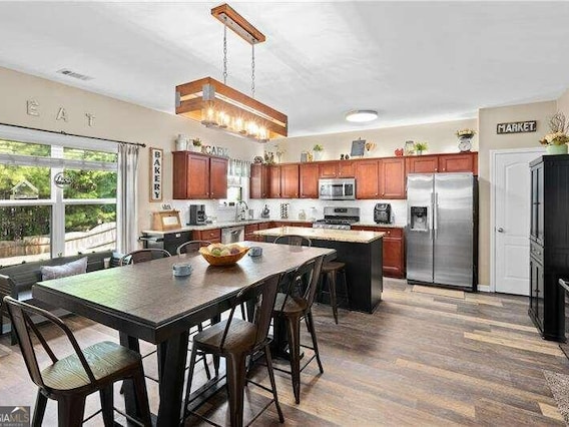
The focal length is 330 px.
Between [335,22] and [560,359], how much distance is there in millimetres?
3553

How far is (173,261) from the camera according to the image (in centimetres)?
288

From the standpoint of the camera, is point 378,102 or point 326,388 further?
point 378,102

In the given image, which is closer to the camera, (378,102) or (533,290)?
(533,290)

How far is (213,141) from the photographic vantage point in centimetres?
644

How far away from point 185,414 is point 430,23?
11.2 ft

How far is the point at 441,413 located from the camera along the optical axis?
222 centimetres

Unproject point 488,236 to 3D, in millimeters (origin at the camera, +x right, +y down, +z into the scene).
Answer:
(3184, 352, 5105)

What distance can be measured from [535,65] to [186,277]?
13.5ft

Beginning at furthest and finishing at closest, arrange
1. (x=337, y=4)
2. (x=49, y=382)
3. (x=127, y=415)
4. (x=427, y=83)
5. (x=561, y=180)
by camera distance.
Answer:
(x=427, y=83) → (x=561, y=180) → (x=337, y=4) → (x=127, y=415) → (x=49, y=382)

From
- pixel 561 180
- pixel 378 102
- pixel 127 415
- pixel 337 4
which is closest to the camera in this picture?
pixel 127 415

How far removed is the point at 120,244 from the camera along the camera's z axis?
470cm

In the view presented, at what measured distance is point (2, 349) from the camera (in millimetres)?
3220

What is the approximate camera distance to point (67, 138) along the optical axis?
165 inches

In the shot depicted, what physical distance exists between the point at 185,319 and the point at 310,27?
8.01 feet

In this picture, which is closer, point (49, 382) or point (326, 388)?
point (49, 382)

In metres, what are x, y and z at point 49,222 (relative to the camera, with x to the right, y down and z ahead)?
(-2.95, 0.11, 4.17)

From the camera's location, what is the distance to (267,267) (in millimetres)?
2556

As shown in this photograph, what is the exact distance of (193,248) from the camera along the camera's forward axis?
11.9 ft

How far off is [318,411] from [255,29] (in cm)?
294

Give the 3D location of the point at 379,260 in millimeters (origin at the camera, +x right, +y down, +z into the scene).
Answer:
(1274, 626, 4414)

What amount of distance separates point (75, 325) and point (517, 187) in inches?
242

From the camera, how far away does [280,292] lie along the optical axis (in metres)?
3.07
